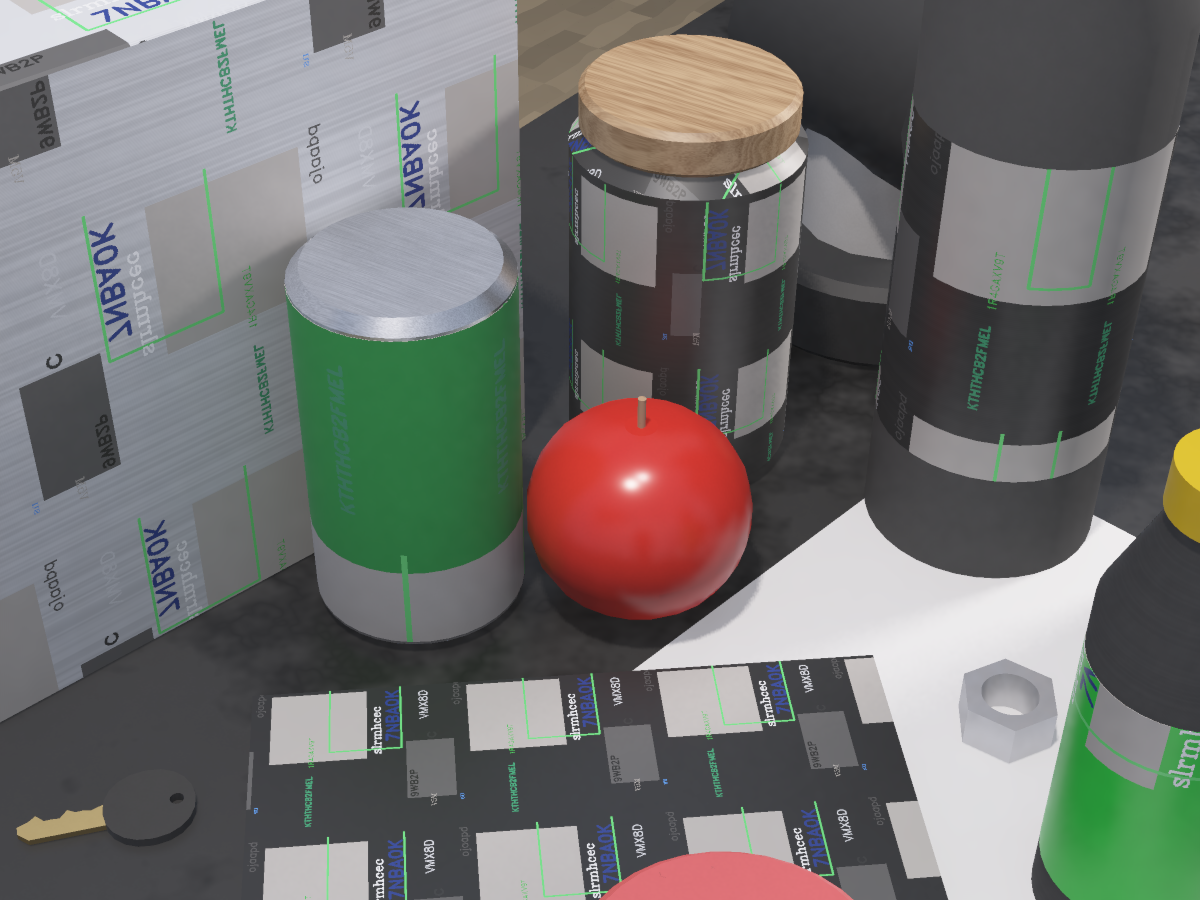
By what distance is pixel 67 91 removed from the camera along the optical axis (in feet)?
1.558

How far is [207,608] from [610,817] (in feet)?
0.524

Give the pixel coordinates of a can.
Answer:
(410, 421)

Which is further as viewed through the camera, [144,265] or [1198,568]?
[144,265]

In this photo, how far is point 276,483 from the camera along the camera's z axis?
0.593 metres

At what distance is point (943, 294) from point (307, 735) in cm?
22.4

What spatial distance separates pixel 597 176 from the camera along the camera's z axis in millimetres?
580

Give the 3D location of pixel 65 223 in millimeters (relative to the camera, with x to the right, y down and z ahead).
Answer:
(-139, -59, 493)

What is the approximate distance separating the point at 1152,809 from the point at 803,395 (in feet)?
0.868

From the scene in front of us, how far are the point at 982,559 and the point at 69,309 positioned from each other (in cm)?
29.2

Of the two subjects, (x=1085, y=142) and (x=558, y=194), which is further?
(x=558, y=194)

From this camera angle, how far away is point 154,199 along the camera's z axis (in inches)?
20.04

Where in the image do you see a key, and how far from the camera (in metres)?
[127, 812], 0.530 metres

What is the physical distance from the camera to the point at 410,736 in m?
0.537

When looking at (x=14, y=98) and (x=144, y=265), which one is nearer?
(x=14, y=98)

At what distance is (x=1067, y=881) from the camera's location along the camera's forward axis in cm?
49.0

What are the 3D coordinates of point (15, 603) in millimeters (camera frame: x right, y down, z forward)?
(-167, 44, 542)

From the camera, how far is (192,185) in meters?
0.516

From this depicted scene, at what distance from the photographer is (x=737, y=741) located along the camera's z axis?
536 mm
